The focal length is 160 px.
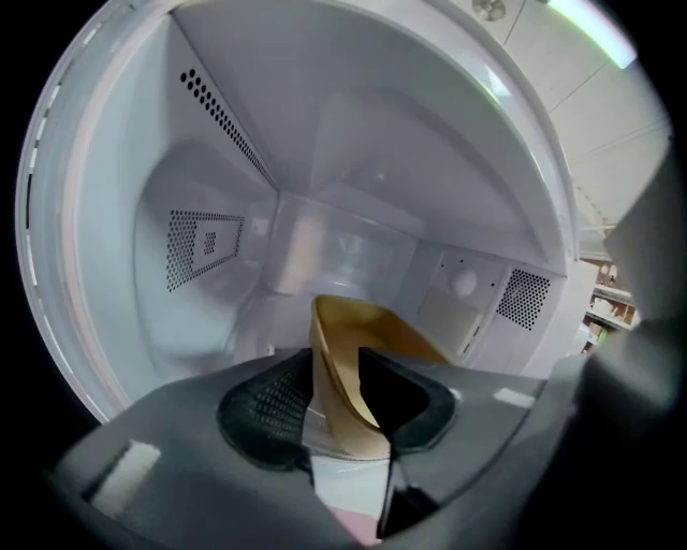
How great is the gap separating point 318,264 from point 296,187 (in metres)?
0.138

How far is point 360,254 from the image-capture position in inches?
11.93

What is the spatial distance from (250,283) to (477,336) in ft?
1.065

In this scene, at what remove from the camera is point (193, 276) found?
105 mm

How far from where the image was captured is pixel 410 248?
0.312 metres

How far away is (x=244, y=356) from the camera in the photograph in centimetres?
12.7

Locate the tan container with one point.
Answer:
(341, 370)

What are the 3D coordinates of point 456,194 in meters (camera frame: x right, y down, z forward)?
(0.099, -0.066, 0.112)

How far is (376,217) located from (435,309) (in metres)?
0.180

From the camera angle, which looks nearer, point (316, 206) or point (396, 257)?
point (316, 206)

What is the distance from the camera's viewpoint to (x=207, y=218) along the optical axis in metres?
0.106

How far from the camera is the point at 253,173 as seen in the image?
0.123 m

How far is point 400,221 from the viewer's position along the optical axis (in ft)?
0.806

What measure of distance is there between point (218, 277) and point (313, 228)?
17.0cm

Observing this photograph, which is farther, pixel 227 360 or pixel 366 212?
pixel 366 212

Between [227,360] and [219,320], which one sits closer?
[227,360]

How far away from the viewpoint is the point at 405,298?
0.312 m

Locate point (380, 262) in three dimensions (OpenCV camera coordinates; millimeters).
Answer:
(80, -19, 314)
